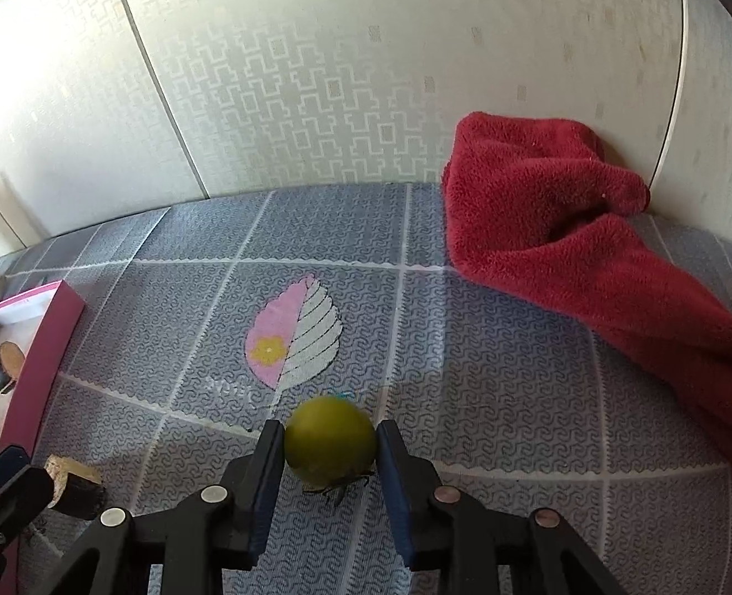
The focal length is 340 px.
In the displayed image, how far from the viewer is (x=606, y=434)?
116 millimetres

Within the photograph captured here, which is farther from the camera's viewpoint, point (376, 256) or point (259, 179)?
point (259, 179)

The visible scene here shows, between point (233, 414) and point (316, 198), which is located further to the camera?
point (316, 198)

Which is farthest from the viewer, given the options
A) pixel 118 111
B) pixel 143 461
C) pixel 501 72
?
pixel 118 111

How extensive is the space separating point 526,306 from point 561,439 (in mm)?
70

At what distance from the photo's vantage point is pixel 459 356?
14.7cm

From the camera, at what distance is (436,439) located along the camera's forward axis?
12.3 cm

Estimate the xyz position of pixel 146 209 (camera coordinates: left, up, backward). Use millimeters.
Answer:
(216, 96, -285)

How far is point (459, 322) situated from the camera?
0.16 metres

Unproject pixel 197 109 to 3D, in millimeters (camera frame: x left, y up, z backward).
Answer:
(122, 149, -210)

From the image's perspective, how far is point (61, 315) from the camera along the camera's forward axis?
0.571 feet

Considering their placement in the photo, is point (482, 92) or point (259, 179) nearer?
point (482, 92)

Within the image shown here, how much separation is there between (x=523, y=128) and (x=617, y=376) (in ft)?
0.47

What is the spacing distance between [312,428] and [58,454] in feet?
0.57

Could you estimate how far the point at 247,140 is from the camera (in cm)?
23.3

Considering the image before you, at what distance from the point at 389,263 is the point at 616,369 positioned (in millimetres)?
136

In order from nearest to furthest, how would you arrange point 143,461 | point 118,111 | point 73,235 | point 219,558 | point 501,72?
point 219,558, point 143,461, point 501,72, point 118,111, point 73,235

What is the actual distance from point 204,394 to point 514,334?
0.15 m

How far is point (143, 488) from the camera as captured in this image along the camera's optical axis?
0.376 ft

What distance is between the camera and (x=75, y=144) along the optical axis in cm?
21.8

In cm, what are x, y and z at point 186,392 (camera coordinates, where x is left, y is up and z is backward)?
(8.9, -4.6, -14.8)

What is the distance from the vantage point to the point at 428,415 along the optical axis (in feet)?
0.43

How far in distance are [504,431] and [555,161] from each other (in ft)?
0.41
